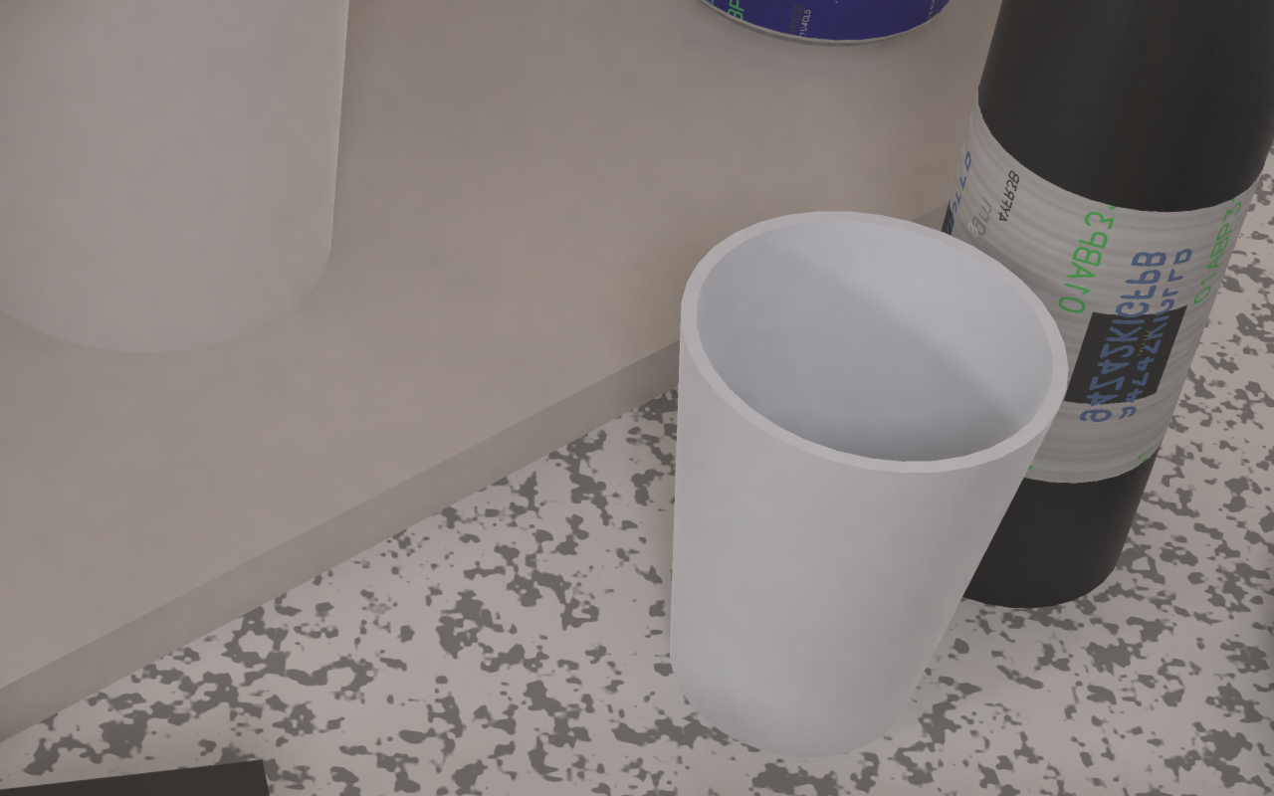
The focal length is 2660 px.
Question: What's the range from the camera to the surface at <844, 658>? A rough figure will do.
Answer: About 53 cm.

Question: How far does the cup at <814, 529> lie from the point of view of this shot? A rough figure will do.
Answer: About 50 cm.

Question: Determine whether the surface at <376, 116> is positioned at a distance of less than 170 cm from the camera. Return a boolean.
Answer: True

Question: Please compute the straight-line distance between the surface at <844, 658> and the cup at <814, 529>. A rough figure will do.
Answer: About 4 cm.

